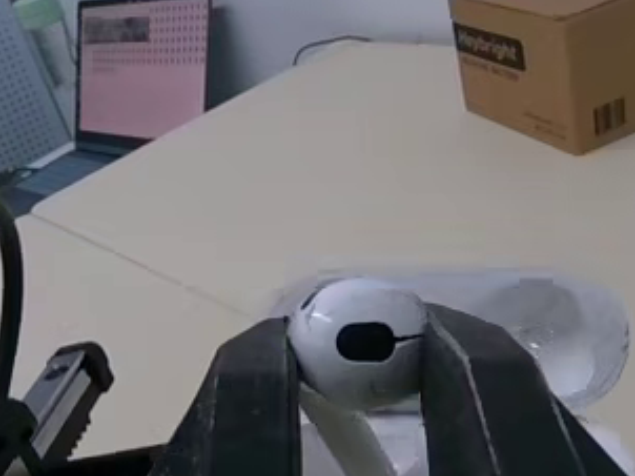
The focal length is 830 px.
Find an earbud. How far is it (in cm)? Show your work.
Position in the image: (356, 333)
Endpoints: (347, 407), (363, 279)
Size in pixels = √((363 - 347)² + (407 - 279)²) = 129 px
Physical size ≈ 1.5 cm
Distance from the camera = focal length × physical size / size in pixels = 830 × 1.5 / 129 = 9.7 cm
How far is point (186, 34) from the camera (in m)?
1.045
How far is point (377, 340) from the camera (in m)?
0.091
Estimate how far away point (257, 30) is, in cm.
98.6
